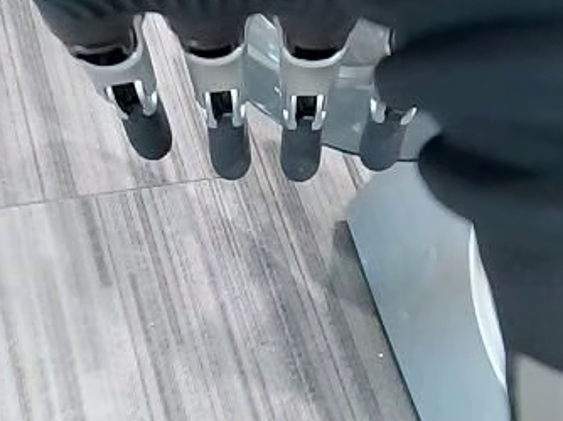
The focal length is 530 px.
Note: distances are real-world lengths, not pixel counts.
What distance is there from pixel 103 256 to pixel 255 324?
21.2cm

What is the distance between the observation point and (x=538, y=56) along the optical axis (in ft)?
0.185

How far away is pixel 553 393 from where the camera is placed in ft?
0.264

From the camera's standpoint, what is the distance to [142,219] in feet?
2.299

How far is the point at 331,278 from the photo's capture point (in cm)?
73.2

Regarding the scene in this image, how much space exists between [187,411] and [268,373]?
4.28 inches

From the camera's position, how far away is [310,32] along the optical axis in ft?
0.361

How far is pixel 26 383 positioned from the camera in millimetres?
574

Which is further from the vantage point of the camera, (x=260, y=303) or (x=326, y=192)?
(x=326, y=192)

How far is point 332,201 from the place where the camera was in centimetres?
79.4

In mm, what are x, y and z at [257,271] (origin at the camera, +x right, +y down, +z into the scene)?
(-33, 84, 707)

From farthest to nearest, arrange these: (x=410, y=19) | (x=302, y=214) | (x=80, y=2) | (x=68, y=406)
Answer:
(x=302, y=214) > (x=68, y=406) > (x=80, y=2) > (x=410, y=19)

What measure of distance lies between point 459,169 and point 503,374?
0.513m

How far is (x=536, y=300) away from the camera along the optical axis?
75 millimetres

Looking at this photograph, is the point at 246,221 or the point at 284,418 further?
the point at 246,221

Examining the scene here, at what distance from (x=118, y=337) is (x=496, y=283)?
1.985ft

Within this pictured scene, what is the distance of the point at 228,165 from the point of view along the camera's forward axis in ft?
0.625

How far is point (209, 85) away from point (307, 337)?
1.885 ft

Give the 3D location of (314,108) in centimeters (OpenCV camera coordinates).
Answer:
(0.9, -2.9, 15.1)

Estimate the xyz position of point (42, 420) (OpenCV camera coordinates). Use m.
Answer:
(-0.262, 0.232, 0.562)

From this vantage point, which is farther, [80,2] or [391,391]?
[391,391]

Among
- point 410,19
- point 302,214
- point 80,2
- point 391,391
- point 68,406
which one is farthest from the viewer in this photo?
point 302,214

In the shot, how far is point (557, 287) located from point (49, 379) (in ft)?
2.032
